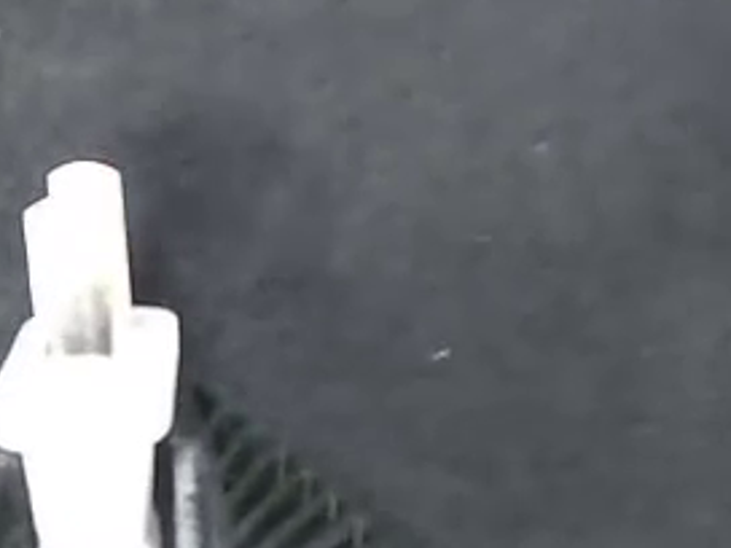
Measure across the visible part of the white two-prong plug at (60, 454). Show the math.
Actual size ≈ 1.4 cm
Opposite edges: (1, 449), (154, 462)
Size in the image = √((154 - 1)² + (462 - 449)²) = 154 px
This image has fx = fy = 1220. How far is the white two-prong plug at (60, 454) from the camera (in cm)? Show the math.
Depth = focal length · actual size / size in the image = 1220 · 1.4 / 154 = 11.1 cm
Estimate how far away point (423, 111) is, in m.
0.120
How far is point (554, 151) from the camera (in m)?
0.122
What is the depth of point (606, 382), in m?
0.129
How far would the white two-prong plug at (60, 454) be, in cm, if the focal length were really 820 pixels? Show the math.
Depth = focal length · actual size / size in the image = 820 · 1.4 / 154 = 7.5 cm
